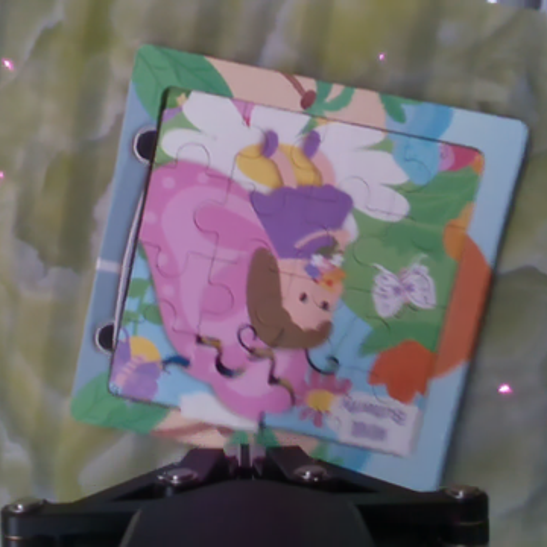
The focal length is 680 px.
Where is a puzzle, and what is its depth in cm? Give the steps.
Location: (300, 249)
Edge pixels: (137, 242), (445, 307)
Size in pixels = √((445 − 137)² + (307 − 242)²) = 315 px
Actual size ≈ 12.2 cm
Distance = focal length × actual size ÷ size in pixels = 680 × 12.2 ÷ 315 = 26.3 cm
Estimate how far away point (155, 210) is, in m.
0.262
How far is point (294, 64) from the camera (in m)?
0.261
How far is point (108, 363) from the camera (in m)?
0.270
